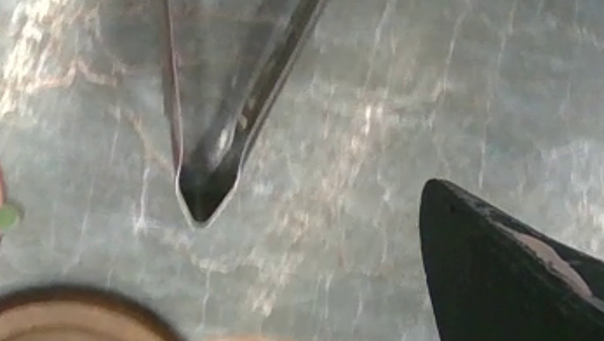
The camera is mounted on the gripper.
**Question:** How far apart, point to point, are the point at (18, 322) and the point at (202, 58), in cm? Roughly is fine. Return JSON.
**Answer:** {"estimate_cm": 11}

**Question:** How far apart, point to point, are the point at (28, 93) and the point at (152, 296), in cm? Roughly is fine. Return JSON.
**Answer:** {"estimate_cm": 8}

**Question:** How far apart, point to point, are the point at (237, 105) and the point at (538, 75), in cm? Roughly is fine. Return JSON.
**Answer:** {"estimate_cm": 9}

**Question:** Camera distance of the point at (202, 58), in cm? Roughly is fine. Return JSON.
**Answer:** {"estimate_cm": 21}

